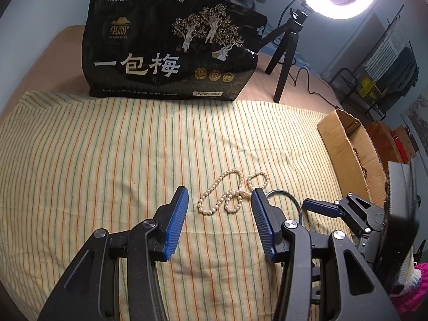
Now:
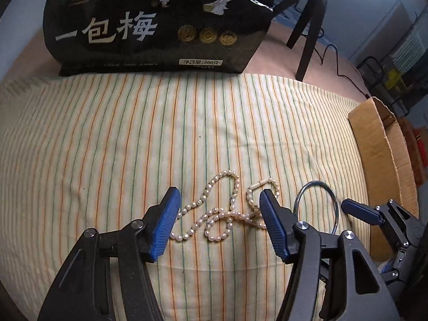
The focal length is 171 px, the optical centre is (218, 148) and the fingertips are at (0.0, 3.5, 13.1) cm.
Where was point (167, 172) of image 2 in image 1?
[196, 168]
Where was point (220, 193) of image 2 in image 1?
[231, 181]
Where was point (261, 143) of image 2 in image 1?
[252, 149]
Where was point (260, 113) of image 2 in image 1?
[250, 128]
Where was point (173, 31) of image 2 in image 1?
[192, 71]
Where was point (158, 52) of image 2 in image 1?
[179, 86]
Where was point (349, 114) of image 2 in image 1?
[318, 124]
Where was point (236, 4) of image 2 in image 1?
[234, 52]
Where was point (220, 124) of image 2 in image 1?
[225, 137]
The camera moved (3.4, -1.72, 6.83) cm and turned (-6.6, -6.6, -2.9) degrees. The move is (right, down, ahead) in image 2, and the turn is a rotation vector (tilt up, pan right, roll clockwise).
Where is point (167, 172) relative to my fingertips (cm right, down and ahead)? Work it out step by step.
Same point in image 1: (196, 168)
Lens distortion: small
Corrected for the turn = (196, 168) rotated by (6.6, 6.6, 2.9) degrees = (215, 147)
Parallax in x = 215 - 167 = 48 px
Pixels from centre = 215 - 218 = -3 px
Depth = (focal length * move right - pixels from centre * move ahead) / parallax = (171 * 3.4 - (-3) * 6.83) / 48 = (581.4 - (-20.49)) / 48 = 601.89 / 48 = 12.5 cm
Right of the camera ≈ -3.9 cm
Down from the camera ≈ 1.8 cm
From the fingertips = (right, down, depth) - fingertips = (-3.9, 1.8, 12.5) - (0.0, 3.5, 13.1) = (-3.9, -1.7, -0.6) cm
Between the fingers? maybe
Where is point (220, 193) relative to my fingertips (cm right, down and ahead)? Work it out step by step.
Same point in image 1: (231, 181)
Lens distortion: small
Corrected for the turn = (231, 181) rotated by (6.6, 6.6, 2.9) degrees = (250, 162)
Parallax in y = 162 - 193 = -31 px
Pixels from centre = 162 - 148 = 14 px
Depth = (focal length * move down - pixels from centre * move ahead) / parallax = (171 * (-1.72) - 14 * 6.83) / (-31) = (-294.12 - 95.62) / (-31) = -389.74 / (-31) = 12.6 cm
Right of the camera = (x - centre x) * depth / focal length = (220 - 218) * 12.6 / 171 = 0.1 cm
Down from the camera = (y - centre y) * depth / focal length = (193 - 148) * 12.6 / 171 = 3.3 cm
From the fingertips = (right, down, depth) - fingertips = (0.1, 3.3, 12.6) - (0.0, 3.5, 13.1) = (0.1, -0.2, -0.5) cm
Between the fingers? yes
